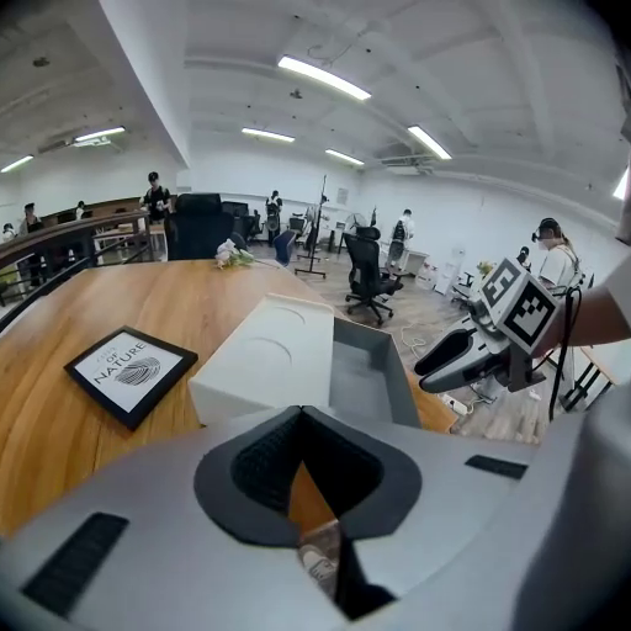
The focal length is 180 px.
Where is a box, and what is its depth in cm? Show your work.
Pixel: (266, 356)
Opposite edges: (204, 364), (331, 345)
Apparent size = √((331 − 204)² + (364 − 345)²) = 128 px
Actual size ≈ 16.9 cm
Depth = focal length × actual size / apparent size = 180 × 16.9 / 128 = 23.8 cm
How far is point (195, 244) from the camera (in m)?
1.187
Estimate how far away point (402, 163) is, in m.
3.591
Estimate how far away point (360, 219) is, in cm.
541.7
